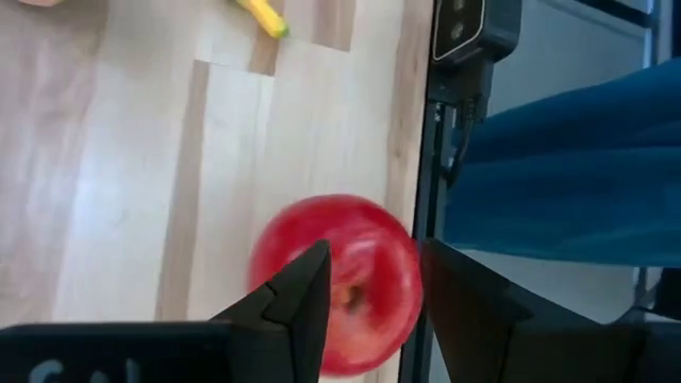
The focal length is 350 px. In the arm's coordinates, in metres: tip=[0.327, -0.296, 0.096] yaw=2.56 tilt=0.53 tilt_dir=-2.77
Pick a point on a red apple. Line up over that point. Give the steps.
Red apple: pixel (341, 279)
Spot straight below the gripper: (342, 247)
Gap right in the picture ≈ 0.000 m
Gap up in the picture ≈ -0.012 m
Picture right, in the arm's axes = (cos(yaw), sin(yaw)) = (cos(2.56), sin(2.56)) = (-0.836, 0.549)
Picture up, in the arm's axes = (-sin(yaw), cos(yaw)) = (-0.549, -0.836)
Move = gap right × picture right + gap up × picture up = 0.000 × (-0.836, 0.549) + (-0.012) × (-0.549, -0.836) = (0.007, 0.010) m
Target = tip + move = (0.327, -0.296) + (0.007, 0.010) = (0.334, -0.286) m
Distance to move = √(0.007² + 0.010²) = 0.012 m
Lined up before the move (within 0.02 m)? 0.012 < 0.02, so yes
